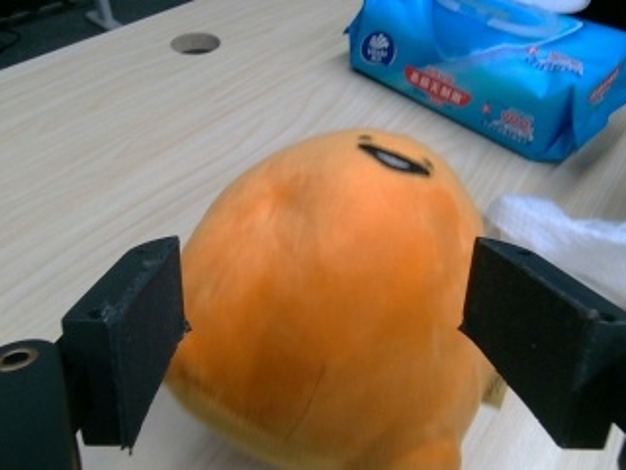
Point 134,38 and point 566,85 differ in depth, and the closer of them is point 566,85.
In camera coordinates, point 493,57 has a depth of 12.2 inches.
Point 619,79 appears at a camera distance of 13.0 inches.
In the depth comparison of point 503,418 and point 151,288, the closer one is point 151,288.
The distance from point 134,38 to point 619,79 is 16.8 inches.
